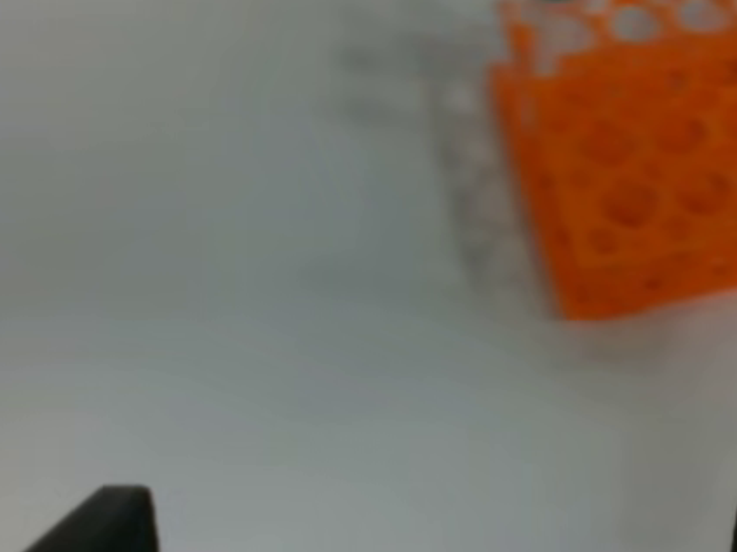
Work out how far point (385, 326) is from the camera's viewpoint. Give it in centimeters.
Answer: 50.9 centimeters
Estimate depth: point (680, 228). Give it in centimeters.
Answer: 47.9 centimeters
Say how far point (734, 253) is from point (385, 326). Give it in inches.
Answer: 6.8 inches
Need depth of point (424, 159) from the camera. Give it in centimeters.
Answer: 56.4 centimeters
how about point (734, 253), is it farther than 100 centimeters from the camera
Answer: No
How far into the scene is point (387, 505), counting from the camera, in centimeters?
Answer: 46.1 centimeters
